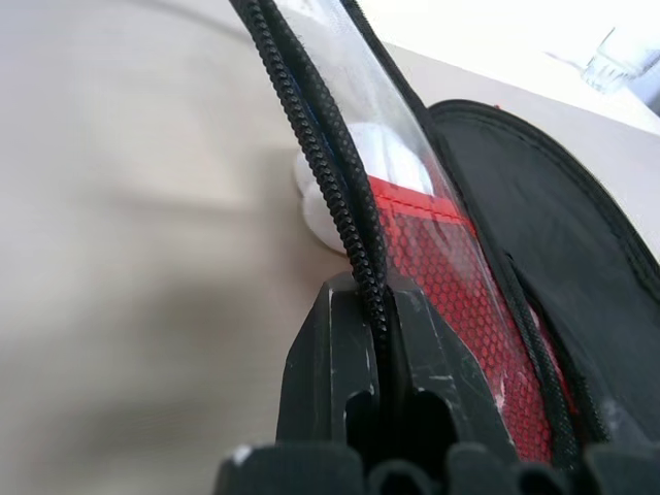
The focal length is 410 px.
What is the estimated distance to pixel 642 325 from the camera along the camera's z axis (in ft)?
0.807

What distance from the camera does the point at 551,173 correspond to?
306mm

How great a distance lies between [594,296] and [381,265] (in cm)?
23.2

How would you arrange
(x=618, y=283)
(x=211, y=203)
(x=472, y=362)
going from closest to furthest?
(x=472, y=362) < (x=211, y=203) < (x=618, y=283)

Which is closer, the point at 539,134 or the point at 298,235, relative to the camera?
the point at 298,235

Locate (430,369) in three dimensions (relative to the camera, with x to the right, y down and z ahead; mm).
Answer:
(16, 19, 63)

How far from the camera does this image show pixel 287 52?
2.91 inches

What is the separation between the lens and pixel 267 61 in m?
0.074

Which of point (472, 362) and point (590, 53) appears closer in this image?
point (472, 362)

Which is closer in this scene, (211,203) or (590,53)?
(211,203)

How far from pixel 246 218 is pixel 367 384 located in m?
0.134

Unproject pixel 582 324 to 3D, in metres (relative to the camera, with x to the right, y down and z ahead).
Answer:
(0.142, 0.042, 0.226)

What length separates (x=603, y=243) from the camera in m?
0.282

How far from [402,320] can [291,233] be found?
123mm

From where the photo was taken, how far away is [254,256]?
17.0cm

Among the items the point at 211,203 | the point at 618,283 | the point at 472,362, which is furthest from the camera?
the point at 618,283

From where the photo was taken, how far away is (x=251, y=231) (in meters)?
0.179

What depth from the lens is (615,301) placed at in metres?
0.251

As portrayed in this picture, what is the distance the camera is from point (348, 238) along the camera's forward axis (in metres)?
0.075

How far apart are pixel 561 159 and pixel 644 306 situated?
0.406ft

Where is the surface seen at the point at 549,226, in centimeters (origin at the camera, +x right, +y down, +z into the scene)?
(14.7, -1.6, 27.1)
